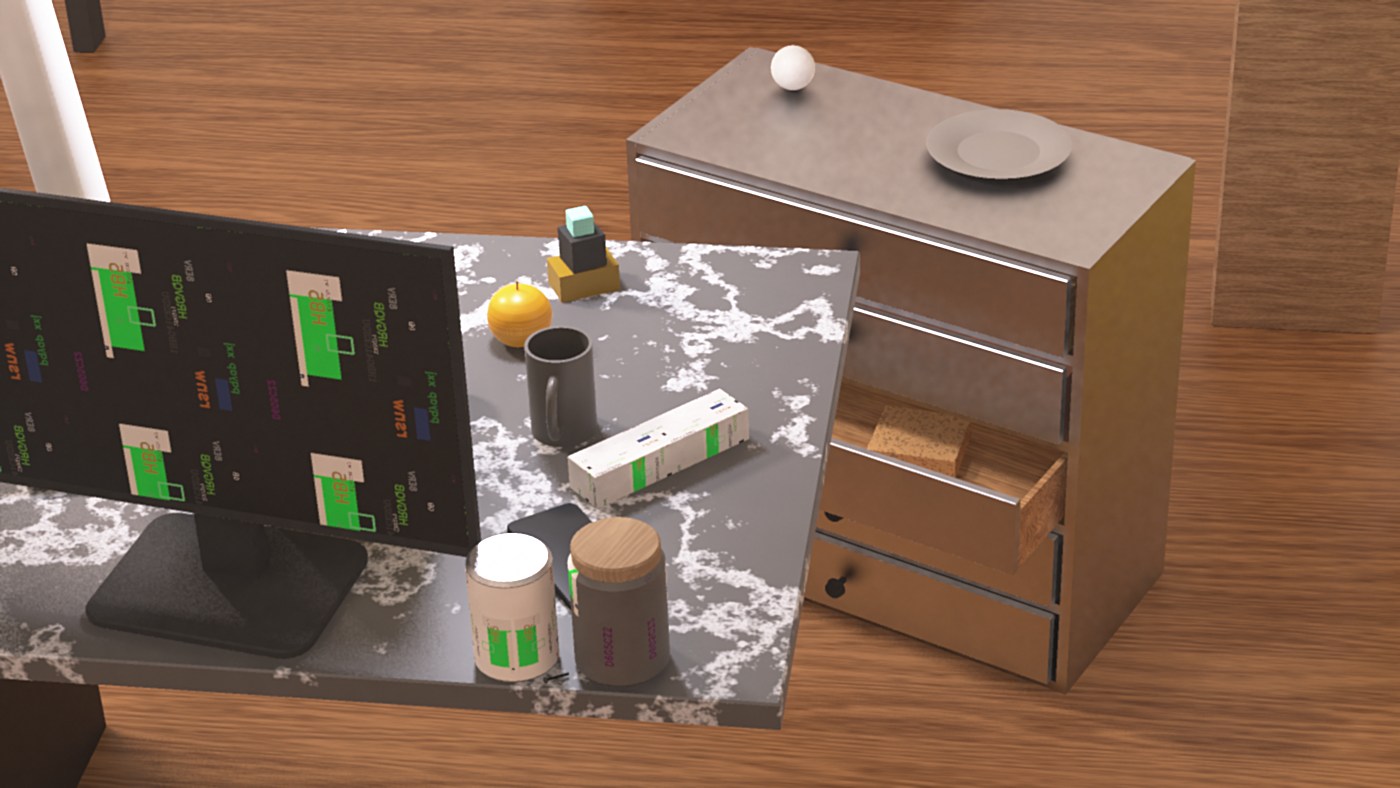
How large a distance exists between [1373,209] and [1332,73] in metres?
0.236

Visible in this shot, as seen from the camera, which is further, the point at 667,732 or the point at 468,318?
the point at 667,732

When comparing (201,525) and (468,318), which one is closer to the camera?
(201,525)

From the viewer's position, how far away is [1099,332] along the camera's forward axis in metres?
3.223

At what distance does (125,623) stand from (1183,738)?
150.9 cm

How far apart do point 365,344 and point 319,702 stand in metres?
1.345

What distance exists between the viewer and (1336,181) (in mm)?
4036

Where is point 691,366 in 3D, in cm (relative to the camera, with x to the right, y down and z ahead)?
(-0.9, -2.8, 275.7)

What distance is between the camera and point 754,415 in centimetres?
267.9

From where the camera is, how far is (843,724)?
11.325 ft

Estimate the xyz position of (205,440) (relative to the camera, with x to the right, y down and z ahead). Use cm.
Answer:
(-43.1, 4.1, 237.8)

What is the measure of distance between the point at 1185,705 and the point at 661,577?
4.443 feet

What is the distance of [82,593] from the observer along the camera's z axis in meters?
2.473

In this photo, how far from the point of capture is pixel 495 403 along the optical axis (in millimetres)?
2712

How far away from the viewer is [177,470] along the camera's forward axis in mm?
2407

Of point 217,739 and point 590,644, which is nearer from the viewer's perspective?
point 590,644

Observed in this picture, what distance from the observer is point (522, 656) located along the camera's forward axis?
2.329 meters
